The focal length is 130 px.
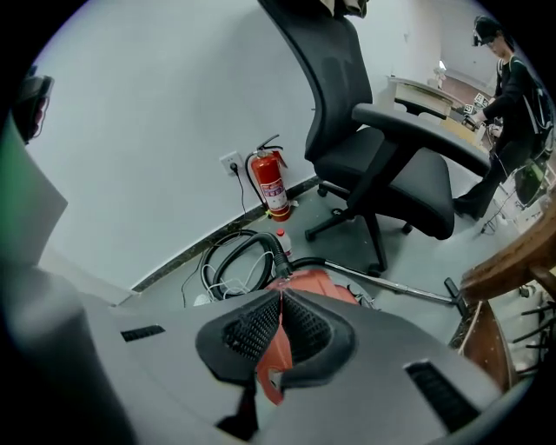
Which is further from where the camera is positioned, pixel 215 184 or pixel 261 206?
pixel 261 206

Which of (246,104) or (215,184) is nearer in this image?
(246,104)

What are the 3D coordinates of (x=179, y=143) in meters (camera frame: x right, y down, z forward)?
(-0.425, -0.333, 0.426)

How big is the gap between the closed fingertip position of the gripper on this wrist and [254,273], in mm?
640

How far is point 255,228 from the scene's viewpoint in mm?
884

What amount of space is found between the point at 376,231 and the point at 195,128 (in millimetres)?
940

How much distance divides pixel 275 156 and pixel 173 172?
1.591 ft

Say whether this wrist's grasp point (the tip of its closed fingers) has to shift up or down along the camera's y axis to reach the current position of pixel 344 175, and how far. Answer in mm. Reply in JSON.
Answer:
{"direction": "up", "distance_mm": 196}

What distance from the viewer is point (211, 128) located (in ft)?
1.49

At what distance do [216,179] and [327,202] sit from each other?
728mm

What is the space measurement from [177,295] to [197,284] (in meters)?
0.18

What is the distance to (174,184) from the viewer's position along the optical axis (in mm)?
517

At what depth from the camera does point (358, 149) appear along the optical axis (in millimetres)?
395

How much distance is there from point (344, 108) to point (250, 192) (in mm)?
620

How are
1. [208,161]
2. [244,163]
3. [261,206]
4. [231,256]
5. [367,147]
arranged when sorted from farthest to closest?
[261,206], [231,256], [244,163], [208,161], [367,147]

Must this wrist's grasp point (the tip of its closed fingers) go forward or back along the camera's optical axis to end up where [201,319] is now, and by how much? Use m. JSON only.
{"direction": "back", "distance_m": 0.057}

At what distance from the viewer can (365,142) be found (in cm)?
42.6

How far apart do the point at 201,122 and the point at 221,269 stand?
0.75 m

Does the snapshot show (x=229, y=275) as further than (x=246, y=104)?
Yes

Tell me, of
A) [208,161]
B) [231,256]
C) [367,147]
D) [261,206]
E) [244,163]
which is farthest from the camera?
[261,206]

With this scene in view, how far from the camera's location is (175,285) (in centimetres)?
71.0

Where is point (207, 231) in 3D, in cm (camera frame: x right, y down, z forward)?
(-46.6, 5.8, 77.8)

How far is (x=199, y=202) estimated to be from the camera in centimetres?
64.3

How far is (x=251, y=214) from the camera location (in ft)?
2.83

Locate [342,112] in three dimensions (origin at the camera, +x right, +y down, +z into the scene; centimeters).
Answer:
(21.7, -38.0, 34.9)

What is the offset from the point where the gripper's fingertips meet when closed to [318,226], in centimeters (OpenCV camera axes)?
(21.1, -3.2, 57.6)

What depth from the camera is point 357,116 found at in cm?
17.3
